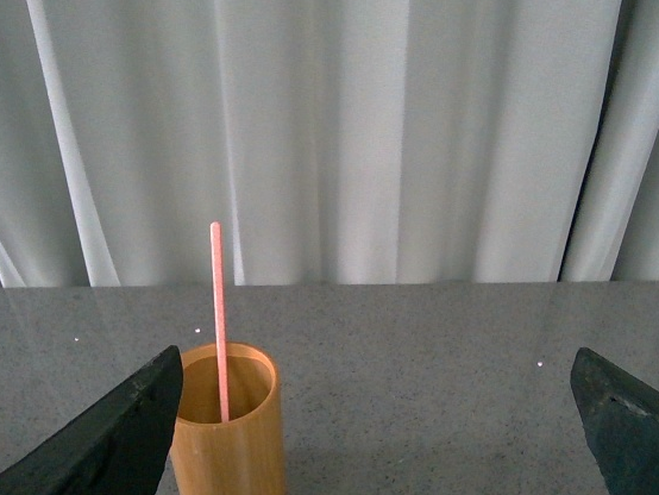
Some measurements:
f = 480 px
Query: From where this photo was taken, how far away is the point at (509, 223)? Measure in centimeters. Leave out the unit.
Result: 61.4
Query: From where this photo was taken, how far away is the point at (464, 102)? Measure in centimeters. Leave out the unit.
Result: 55.6
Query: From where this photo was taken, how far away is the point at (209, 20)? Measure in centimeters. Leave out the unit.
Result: 50.9
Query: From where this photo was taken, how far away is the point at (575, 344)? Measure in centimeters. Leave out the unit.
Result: 54.2
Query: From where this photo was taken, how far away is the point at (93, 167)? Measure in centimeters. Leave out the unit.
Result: 55.3
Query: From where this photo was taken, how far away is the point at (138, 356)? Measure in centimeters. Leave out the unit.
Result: 52.6
